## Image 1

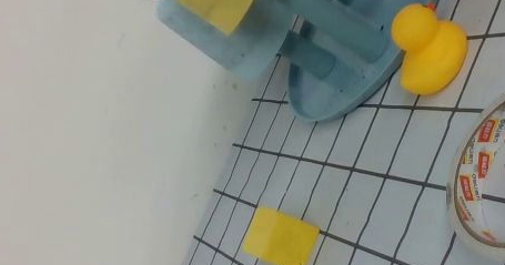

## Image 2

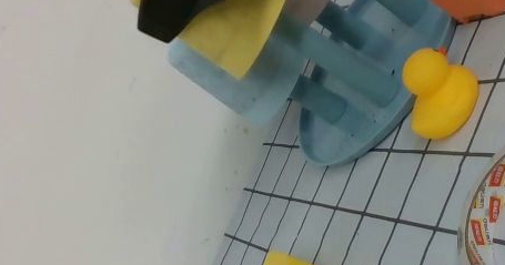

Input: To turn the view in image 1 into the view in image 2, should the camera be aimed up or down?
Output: Up
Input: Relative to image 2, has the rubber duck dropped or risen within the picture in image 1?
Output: Risen
